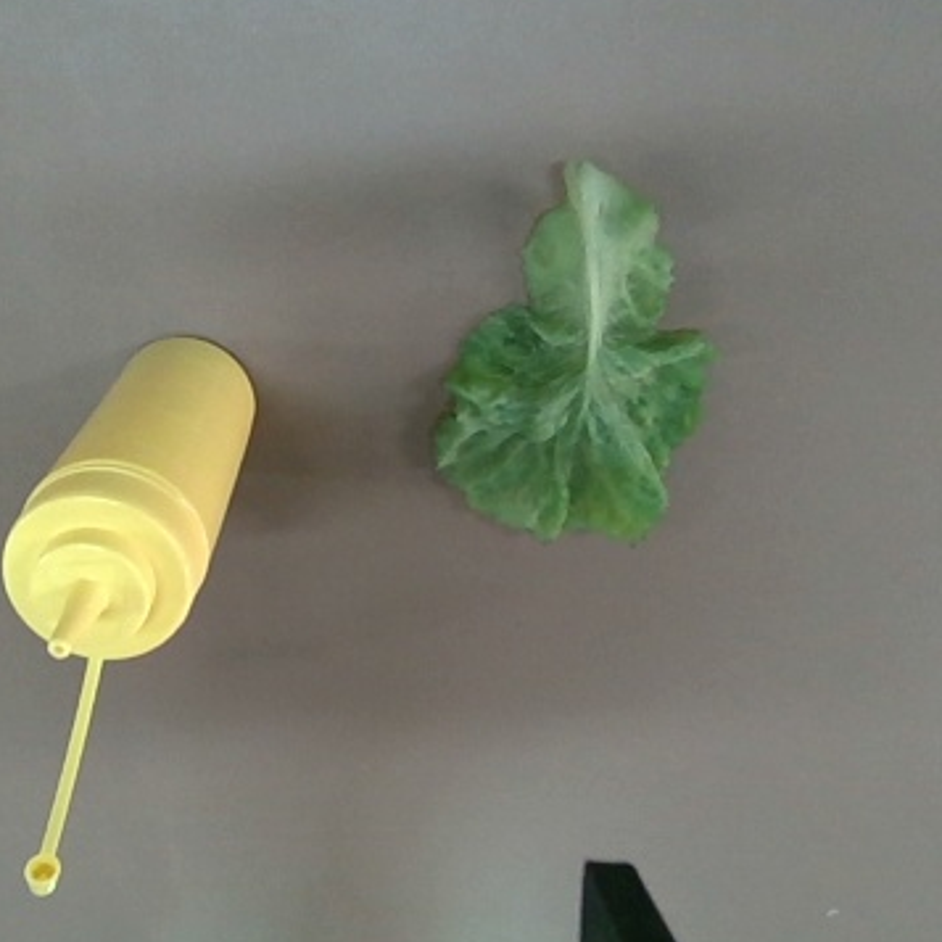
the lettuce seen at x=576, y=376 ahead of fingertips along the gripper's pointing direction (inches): 11.5
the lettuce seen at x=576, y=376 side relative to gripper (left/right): right
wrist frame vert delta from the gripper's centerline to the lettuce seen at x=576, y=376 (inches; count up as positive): 3.4
